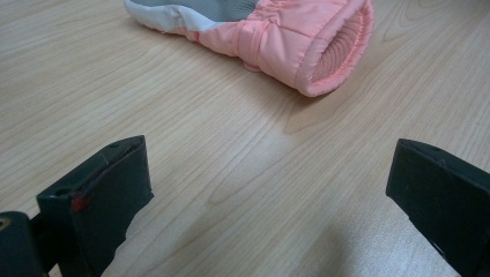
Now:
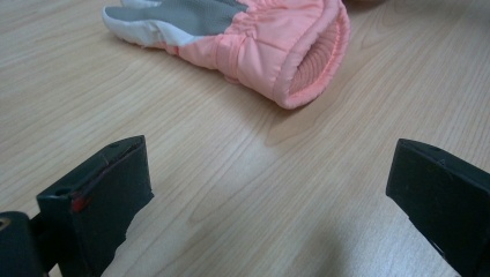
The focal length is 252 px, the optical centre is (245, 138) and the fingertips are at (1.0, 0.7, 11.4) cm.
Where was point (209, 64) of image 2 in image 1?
[230, 50]
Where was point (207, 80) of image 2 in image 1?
[226, 67]
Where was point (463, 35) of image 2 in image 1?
out of view
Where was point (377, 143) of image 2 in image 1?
[398, 135]
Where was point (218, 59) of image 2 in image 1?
[240, 45]
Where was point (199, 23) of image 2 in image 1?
[222, 9]
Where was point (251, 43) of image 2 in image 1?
[274, 29]
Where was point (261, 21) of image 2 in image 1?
[285, 7]
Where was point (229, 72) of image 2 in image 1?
[250, 58]
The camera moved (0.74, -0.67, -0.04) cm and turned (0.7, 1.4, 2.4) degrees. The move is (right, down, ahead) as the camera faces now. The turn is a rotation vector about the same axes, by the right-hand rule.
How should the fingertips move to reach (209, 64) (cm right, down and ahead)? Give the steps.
Same point in image 1: (230, 50)
Lens distortion: small
With the camera's turn undone = (230, 50) rotated by (-0.7, -1.4, -2.4) degrees = (220, 54)
Shift in x = 220 − 209 = 11 px
Pixels from centre = 220 − 245 = -25 px
Depth = (focal length × move right − pixels from centre × move ahead) ÷ shift = (252 × 0.74 − (-25) × (-0.04)) ÷ 11 = (186.48 − 1) ÷ 11 = 185.48 ÷ 11 = 16.9 cm
Right of the camera = (x − centre x) × depth ÷ focal length = (209 − 245) × 16.9 ÷ 252 = -2.4 cm
Down from the camera = (y − centre y) × depth ÷ focal length = (64 − 138) × 16.9 ÷ 252 = -5.0 cm
Offset = (right, down, depth) − fingertips = (-2.4, -5.0, 16.9) − (1.0, 0.7, 11.4) = (-3.4, -5.7, 5.5) cm
Between the fingers? no
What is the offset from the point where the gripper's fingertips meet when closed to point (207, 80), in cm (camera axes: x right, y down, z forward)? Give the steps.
Same point in image 1: (226, 67)
Lens distortion: small
With the camera's turn undone = (226, 67) rotated by (-0.7, -1.4, -2.4) degrees = (217, 71)
Shift in x = 217 − 207 = 10 px
Pixels from centre = 217 − 245 = -28 px
Depth = (focal length × move right − pixels from centre × move ahead) ÷ shift = (252 × 0.74 − (-28) × (-0.04)) ÷ 10 = (186.48 − 1.12) ÷ 10 = 185.36 ÷ 10 = 18.5 cm
Right of the camera = (x − centre x) × depth ÷ focal length = (207 − 245) × 18.5 ÷ 252 = -2.8 cm
Down from the camera = (y − centre y) × depth ÷ focal length = (80 − 138) × 18.5 ÷ 252 = -4.3 cm
Offset = (right, down, depth) − fingertips = (-2.8, -4.3, 18.5) − (1.0, 0.7, 11.4) = (-3.8, -5.0, 7.1) cm
Between the fingers? no
